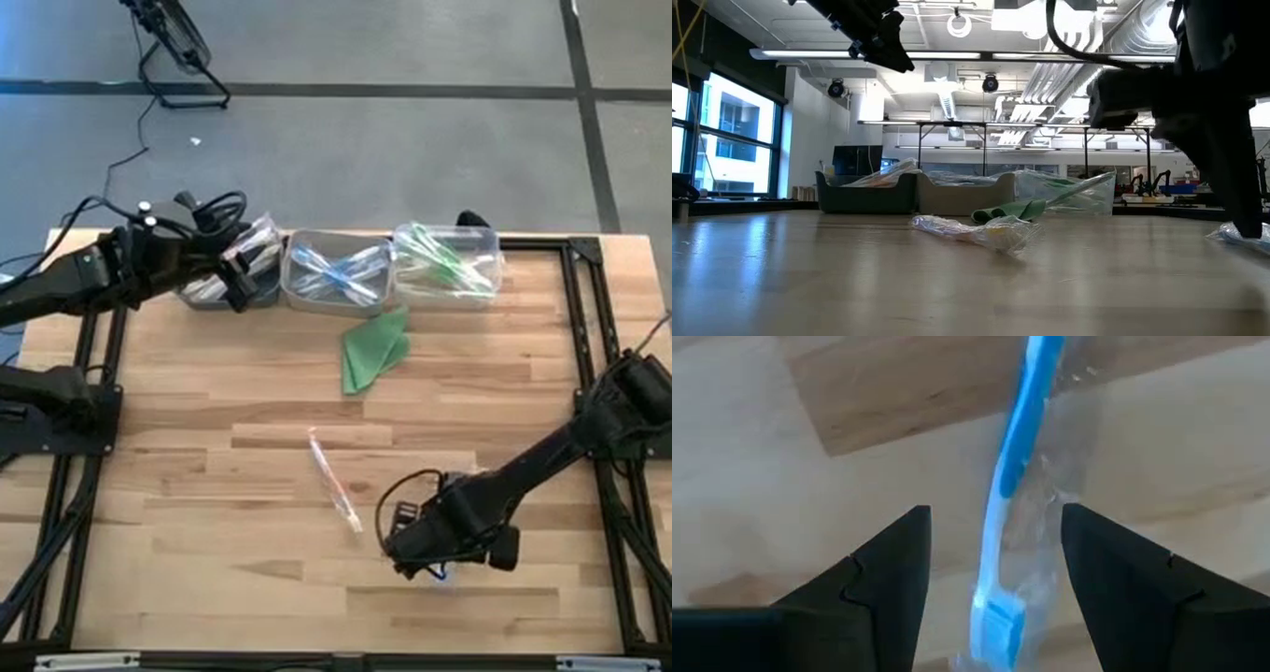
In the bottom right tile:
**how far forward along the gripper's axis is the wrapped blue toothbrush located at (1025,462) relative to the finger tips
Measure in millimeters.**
19

